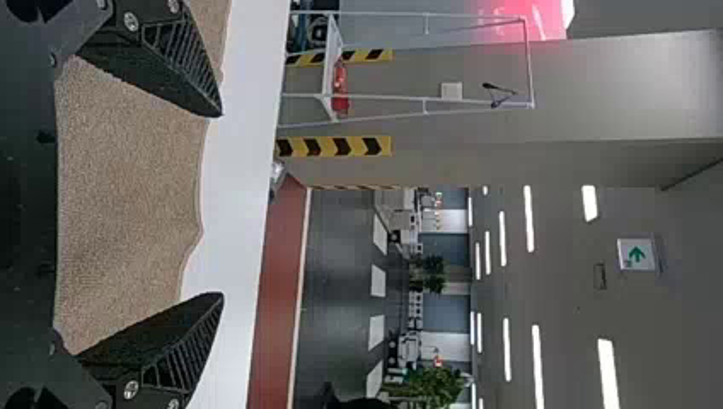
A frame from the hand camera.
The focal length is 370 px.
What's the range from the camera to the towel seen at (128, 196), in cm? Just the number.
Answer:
28.6
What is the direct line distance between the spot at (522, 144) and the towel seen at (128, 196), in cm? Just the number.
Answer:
212.7
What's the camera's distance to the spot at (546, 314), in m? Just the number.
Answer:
5.215
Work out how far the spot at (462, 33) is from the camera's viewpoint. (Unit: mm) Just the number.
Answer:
2297
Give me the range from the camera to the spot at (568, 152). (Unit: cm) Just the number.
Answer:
216.2
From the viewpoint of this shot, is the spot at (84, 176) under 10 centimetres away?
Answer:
No
